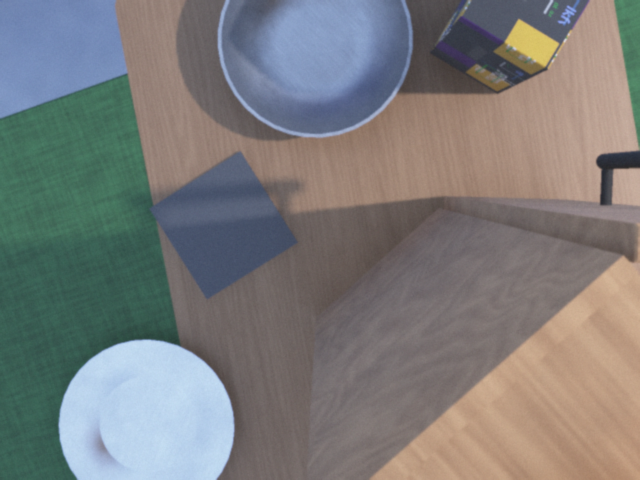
Along the camera's viewing axis, the plate seen at 146,416 is 39 in out.
From the camera's viewpoint, the closer of pixel 419,428 and the bowl seen at 315,60 is pixel 419,428.
In terms of distance to the camera, between pixel 467,385 and the tile seen at 223,225 the larger belongs to the tile seen at 223,225.
From the tile seen at 223,225 to the plate seen at 146,416 it is 8 in.
The camera's distance to pixel 390,30 comes out to 38 in.
